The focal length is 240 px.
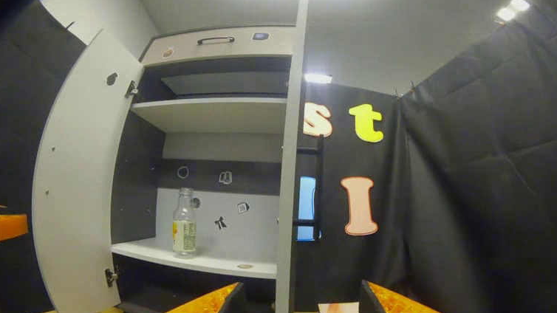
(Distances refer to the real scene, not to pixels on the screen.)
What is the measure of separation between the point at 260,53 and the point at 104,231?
0.736m

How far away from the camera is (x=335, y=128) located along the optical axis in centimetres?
116.3

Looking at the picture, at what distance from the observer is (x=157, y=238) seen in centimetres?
73.3

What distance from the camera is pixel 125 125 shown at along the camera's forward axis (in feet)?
2.040

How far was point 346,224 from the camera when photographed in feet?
3.179

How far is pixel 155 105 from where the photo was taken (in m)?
0.591

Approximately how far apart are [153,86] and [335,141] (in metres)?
0.860

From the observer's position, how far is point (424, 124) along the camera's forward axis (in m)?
1.003

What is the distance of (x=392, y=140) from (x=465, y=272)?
85.4 cm

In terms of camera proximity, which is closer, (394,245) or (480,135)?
(480,135)

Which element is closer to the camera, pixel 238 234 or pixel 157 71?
pixel 157 71

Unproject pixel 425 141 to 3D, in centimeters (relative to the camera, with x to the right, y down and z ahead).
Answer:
(69.9, -10.5, 96.9)

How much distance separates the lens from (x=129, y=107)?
0.623 m

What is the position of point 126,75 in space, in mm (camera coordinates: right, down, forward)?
(-472, -299, 576)

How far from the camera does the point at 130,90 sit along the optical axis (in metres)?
0.605

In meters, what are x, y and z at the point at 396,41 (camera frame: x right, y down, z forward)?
(0.887, -1.085, 1.501)

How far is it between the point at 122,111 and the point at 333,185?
906mm

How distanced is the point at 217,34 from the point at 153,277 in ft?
3.184

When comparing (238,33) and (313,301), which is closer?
(238,33)

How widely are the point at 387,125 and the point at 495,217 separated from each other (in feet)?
2.748

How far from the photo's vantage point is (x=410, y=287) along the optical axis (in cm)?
78.7

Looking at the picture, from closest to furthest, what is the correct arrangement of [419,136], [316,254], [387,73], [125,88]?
[125,88], [316,254], [419,136], [387,73]

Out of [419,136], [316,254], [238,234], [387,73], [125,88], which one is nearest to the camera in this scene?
[125,88]
